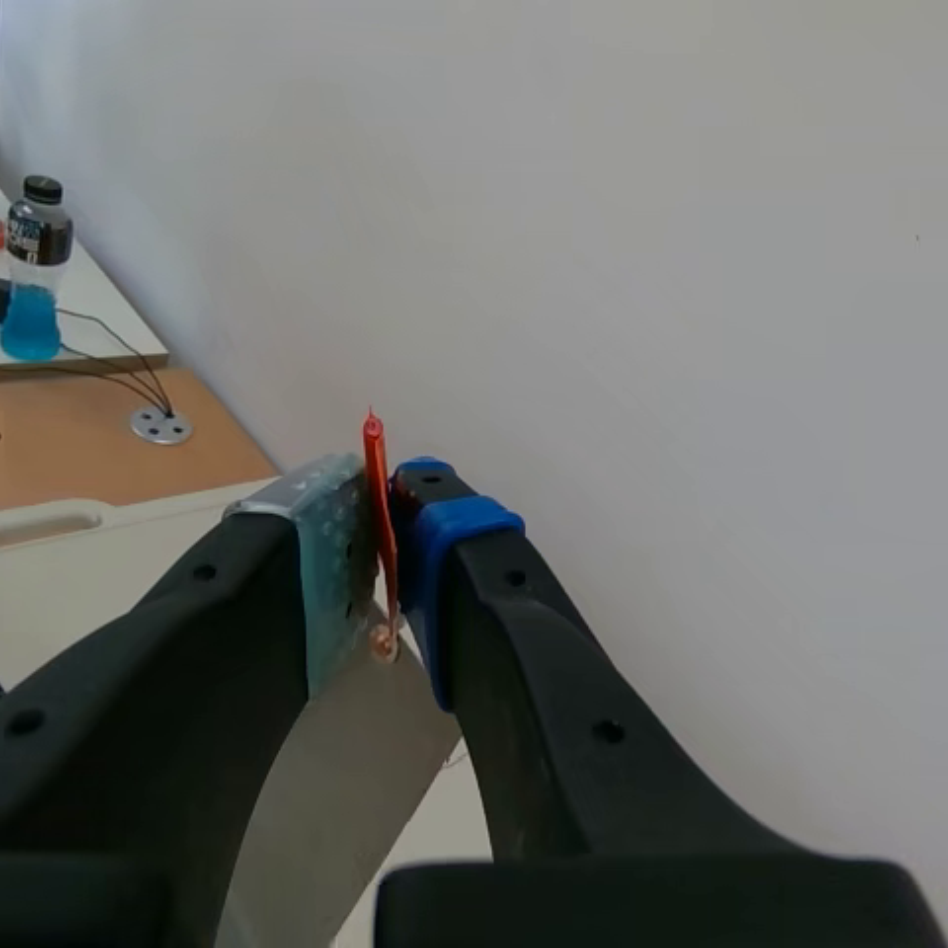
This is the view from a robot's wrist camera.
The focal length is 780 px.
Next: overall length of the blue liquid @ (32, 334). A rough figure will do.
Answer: 0.09 meters
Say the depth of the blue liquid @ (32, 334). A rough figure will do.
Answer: 0.96 meters
